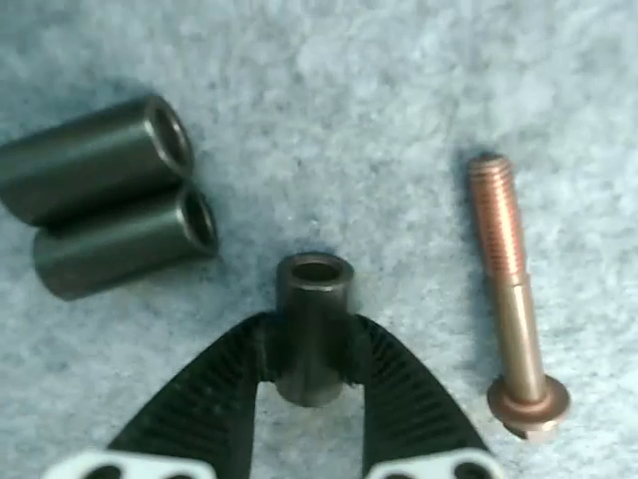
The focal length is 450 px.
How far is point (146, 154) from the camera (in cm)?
8.4
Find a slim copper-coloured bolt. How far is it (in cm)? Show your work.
Position in the image: (528, 399)
Endpoints: (470, 165), (538, 437)
Apparent size = √((538 − 470)² + (437 − 165)²) = 280 px
Physical size ≈ 7.1 cm
Distance = focal length × physical size ÷ apparent size = 450 × 7.1 ÷ 280 = 11.4 cm
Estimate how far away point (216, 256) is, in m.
0.111
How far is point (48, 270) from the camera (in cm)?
9.4
